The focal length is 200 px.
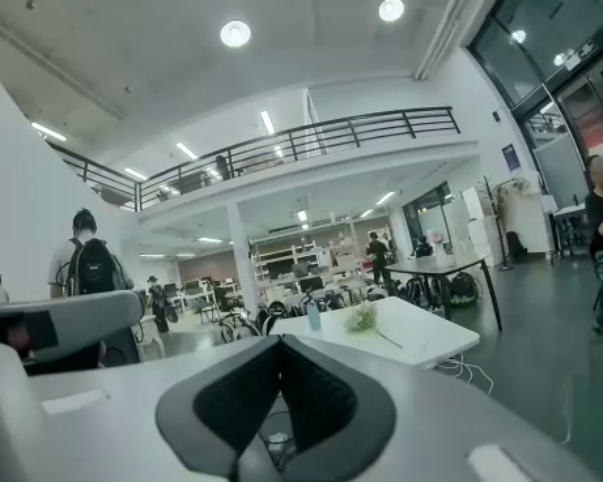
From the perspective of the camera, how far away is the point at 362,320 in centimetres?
72.5

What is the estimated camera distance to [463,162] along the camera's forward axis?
146.57 inches

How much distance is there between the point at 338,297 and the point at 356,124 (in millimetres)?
3433

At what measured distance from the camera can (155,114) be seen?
3.702 metres

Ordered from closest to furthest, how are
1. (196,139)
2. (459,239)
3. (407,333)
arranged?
(407,333)
(459,239)
(196,139)

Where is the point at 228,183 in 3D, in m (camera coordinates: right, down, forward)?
(-1.367, -1.087, 3.481)

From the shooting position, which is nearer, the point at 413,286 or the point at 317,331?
the point at 317,331

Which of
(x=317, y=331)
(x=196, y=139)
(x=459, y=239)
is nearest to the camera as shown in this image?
(x=317, y=331)

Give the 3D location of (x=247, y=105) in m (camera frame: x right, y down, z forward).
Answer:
(-1.457, -3.851, 4.800)

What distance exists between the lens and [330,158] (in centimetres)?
337.2

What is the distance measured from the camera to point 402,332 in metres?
0.619

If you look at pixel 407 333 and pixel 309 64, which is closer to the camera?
pixel 407 333

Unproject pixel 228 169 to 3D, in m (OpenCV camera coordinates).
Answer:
(-1.572, -1.567, 3.966)

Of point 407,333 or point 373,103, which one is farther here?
point 373,103

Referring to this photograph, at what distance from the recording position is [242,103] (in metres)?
3.898

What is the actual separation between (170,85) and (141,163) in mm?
3578

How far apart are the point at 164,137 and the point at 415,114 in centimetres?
696.9

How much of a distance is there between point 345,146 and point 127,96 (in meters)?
5.683

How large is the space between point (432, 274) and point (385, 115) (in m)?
3.780

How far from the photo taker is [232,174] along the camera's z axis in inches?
148.84

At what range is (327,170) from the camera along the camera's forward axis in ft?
11.332

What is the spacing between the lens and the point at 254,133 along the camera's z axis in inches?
239.56

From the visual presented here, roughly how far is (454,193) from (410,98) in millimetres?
2552
